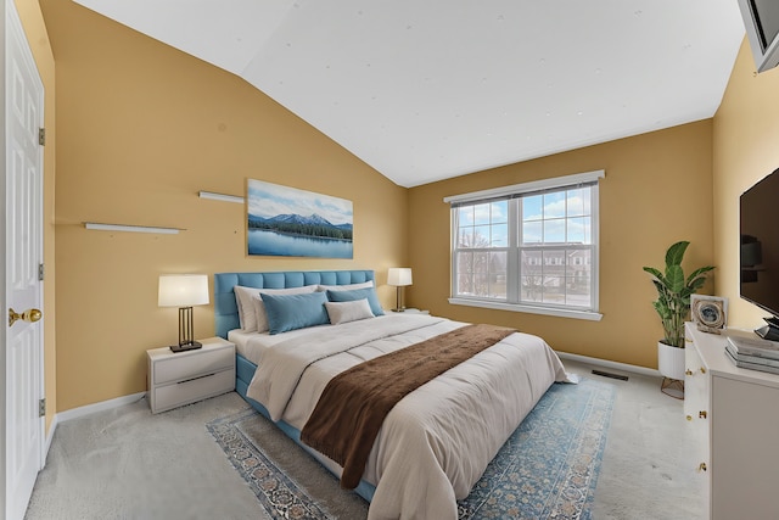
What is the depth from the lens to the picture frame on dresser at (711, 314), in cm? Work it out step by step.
Opposite edges: (708, 295), (708, 332)
Real span parallel to the image plane: about 27.3 cm
Apparent span = 332 - 295 = 37 px
Focal length: about 310 px
Distance from the camera = focal length * real span / apparent span = 310 * 27.3 / 37 = 228.7 cm
